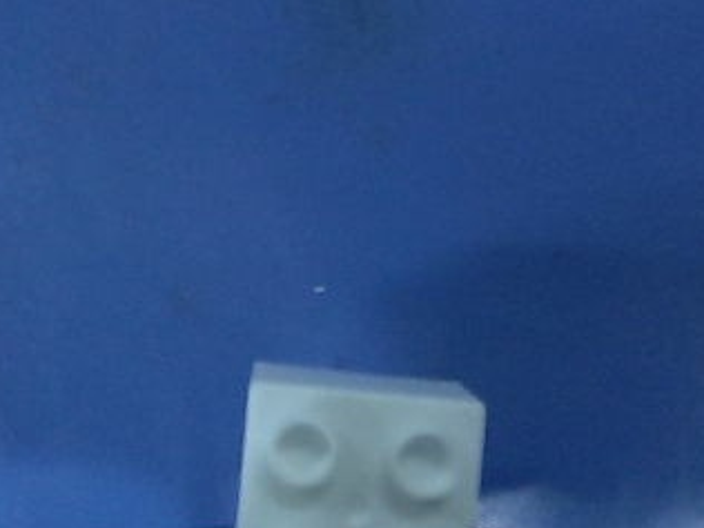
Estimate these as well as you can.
(1) how far away is the surface at 21,301 from the camera in this shot
(Unit: cm) No need to be exact.
Solution: Depth: 18 cm.
(2) What distance is the surface at 517,134 from the camera at? (Unit: cm) No need to be exact.
Solution: 18 cm or so.
(3) Distance of the surface at 310,239 from camera < 30 cm? Answer yes or no.
Solution: Yes
(4) What is the depth value of the surface at 85,74? (Unit: cm) No need to be exact.
Solution: 18 cm, roughly.
(5) Let me know the depth of the surface at 30,21. (Unit: cm) No need to be exact.
Solution: Roughly 18 cm from the viewpoint.
(6) Report the depth value at the surface at 52,99. (Unit: cm) No need to be exact.
Solution: Close to 18 cm.
(7) How far into the scene is the surface at 399,346, counting from the camera? (Unit: cm) No need to be exact.
Solution: I'd estimate 18 cm.
